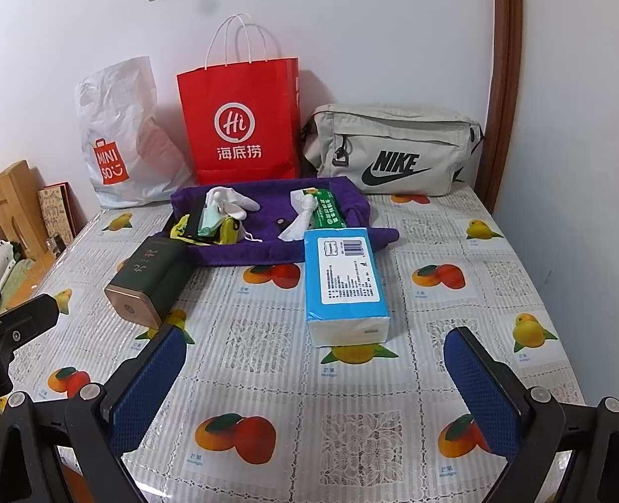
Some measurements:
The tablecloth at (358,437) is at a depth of 25 centimeters.
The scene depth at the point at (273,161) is 60 centimeters.
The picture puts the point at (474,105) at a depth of 62 centimeters.
